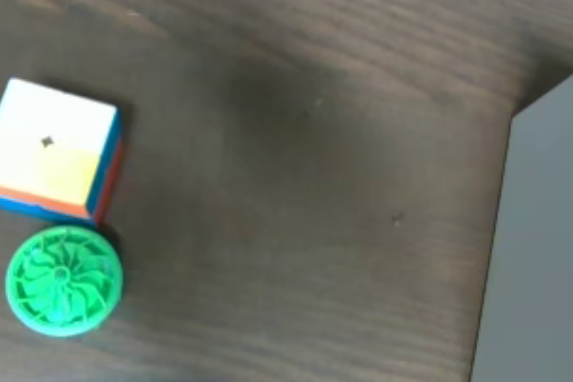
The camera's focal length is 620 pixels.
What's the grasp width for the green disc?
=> 5.1 cm.
